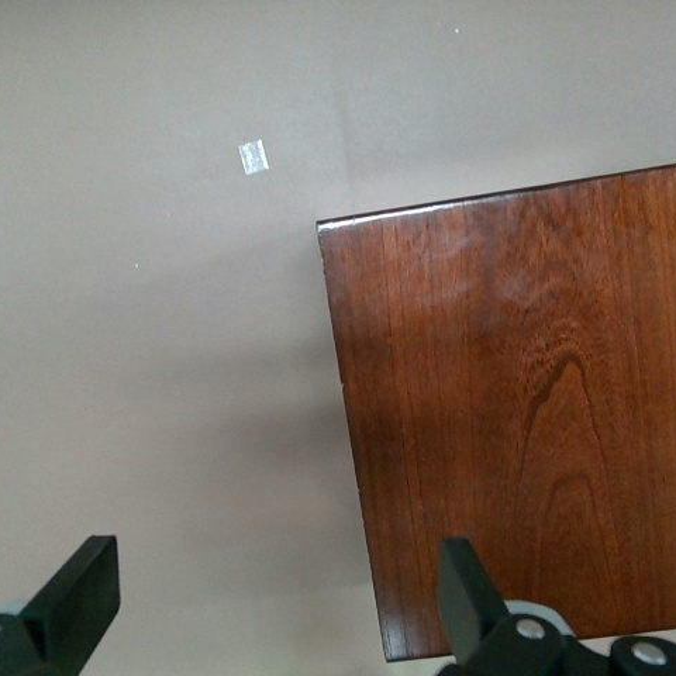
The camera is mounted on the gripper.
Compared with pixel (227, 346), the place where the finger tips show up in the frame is lower.
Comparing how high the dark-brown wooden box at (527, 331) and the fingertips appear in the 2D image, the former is higher.
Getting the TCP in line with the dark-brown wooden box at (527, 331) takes 153 mm right and 53 mm up.
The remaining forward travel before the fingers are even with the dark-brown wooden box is 207 mm.
